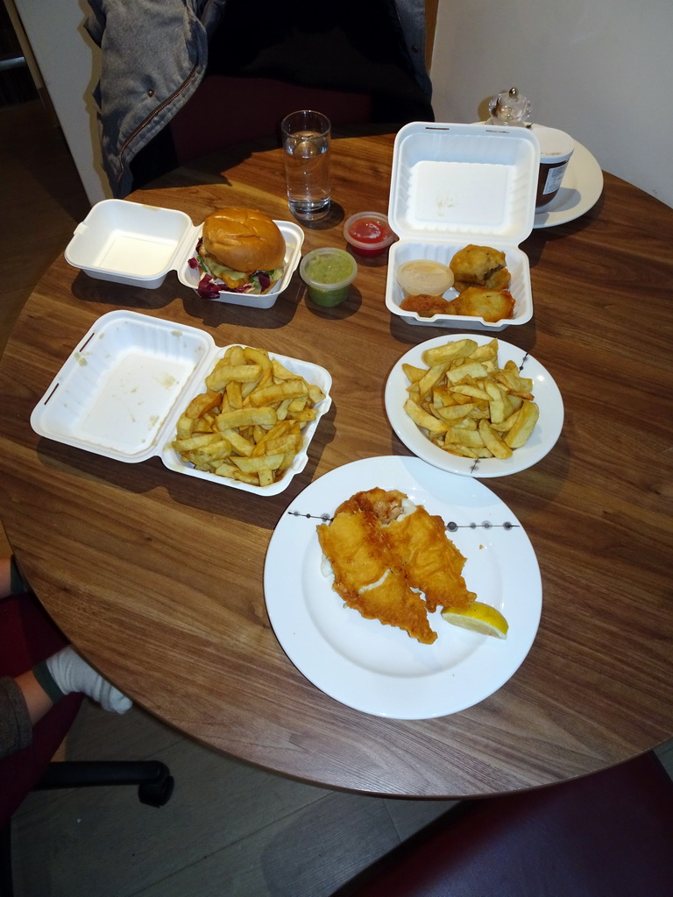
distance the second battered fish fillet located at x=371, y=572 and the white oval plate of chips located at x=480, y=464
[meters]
0.155 meters.
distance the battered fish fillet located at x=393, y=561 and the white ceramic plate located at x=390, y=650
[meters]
0.082 meters.
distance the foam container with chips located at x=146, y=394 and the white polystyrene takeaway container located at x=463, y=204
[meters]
0.466 meters.
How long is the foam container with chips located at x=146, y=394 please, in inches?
12.3 inches.
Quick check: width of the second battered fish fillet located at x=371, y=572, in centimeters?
6.2 centimeters.
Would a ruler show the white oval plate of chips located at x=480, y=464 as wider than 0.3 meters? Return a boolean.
False
